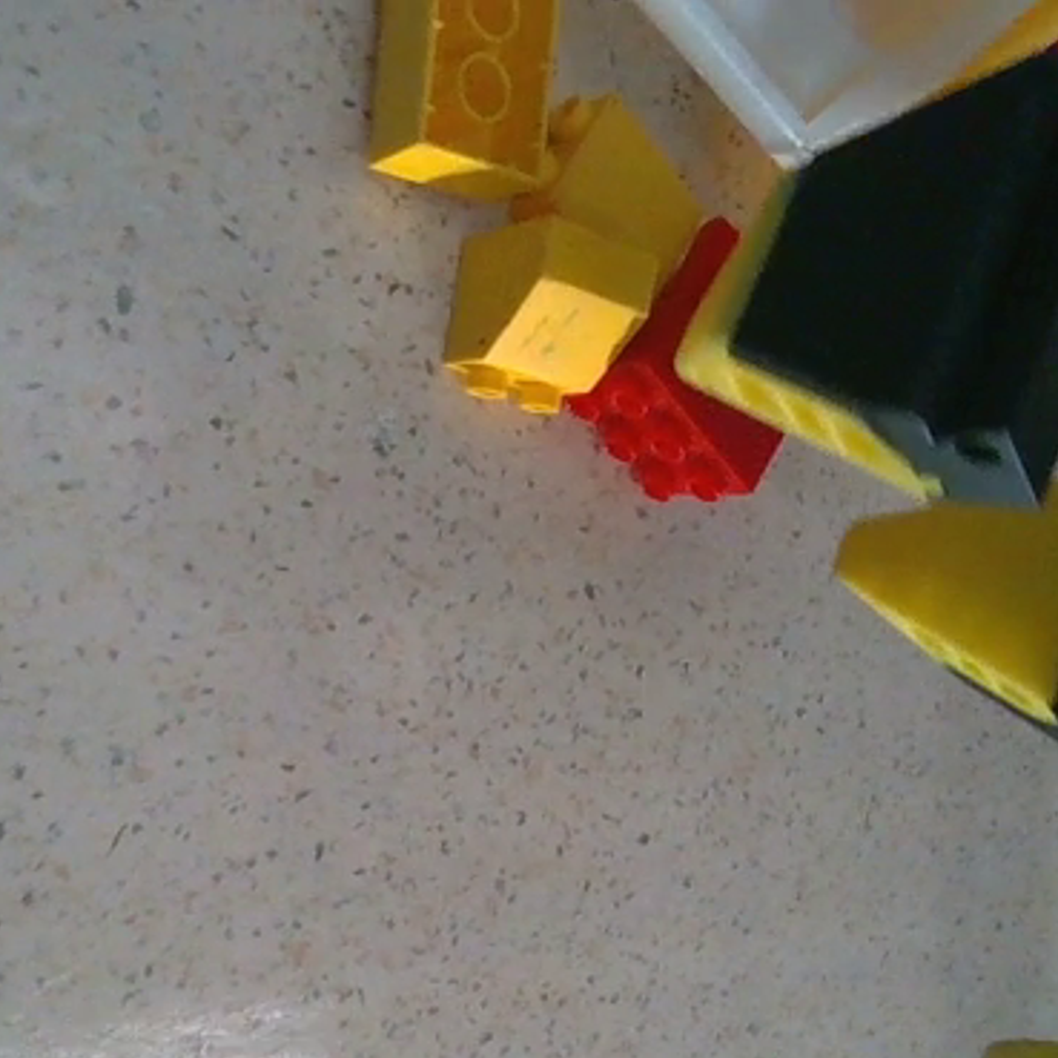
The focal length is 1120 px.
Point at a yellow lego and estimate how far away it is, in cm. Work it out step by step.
Pixel: (465, 61)
Edges: (376, 89), (545, 100)
Span in pixels = sqrt((545 - 376)^2 + (100 - 89)^2) = 169 px
True span: about 3.5 cm
Distance = focal length * true span / span in pixels = 1120 * 3.5 / 169 = 23.2 cm
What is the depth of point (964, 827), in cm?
40.3
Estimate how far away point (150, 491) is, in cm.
22.2
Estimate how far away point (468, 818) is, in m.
0.278
